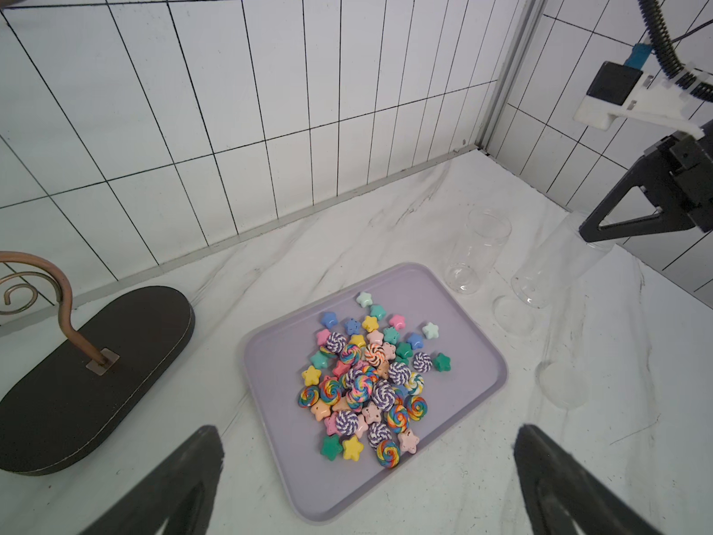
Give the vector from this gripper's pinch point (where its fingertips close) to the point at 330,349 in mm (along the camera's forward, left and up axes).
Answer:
(288, 34, -47)

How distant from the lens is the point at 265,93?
0.418 metres

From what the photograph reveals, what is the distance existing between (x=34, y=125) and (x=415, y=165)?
62.8cm

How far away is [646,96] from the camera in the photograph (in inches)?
9.45

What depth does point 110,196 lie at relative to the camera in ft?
1.264

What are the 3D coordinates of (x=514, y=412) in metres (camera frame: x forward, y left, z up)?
(0.374, -0.199, -0.171)

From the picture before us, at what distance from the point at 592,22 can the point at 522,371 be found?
2.048ft

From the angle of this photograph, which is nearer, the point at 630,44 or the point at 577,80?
the point at 630,44

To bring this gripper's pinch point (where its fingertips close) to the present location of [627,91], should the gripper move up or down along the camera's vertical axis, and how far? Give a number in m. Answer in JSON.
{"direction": "up", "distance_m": 0.187}

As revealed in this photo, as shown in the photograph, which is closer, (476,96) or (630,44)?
(630,44)

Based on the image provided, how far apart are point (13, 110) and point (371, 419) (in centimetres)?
45.9

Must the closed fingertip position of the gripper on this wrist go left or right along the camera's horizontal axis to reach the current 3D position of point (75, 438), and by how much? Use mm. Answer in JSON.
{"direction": "left", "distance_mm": 279}

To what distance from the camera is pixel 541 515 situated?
3.15 inches

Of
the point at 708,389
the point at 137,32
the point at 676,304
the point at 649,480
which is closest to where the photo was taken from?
the point at 137,32

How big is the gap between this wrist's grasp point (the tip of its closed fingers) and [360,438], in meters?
0.272

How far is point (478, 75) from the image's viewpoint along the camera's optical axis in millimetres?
655

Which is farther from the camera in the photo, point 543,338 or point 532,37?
point 532,37

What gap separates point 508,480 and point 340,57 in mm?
562

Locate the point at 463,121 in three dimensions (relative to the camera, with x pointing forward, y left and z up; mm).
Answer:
(730, -262, 332)

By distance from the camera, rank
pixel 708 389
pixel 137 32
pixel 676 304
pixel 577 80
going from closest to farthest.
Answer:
pixel 137 32 < pixel 708 389 < pixel 676 304 < pixel 577 80

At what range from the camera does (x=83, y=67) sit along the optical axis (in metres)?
0.302

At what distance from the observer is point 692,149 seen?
21.8cm

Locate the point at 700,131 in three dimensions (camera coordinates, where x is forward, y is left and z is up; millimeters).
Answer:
(225, -263, 98)

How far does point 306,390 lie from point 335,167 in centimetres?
38.6

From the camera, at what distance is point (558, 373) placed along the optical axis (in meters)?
0.412

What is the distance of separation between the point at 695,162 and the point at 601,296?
13.80 inches

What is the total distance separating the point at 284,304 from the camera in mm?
437
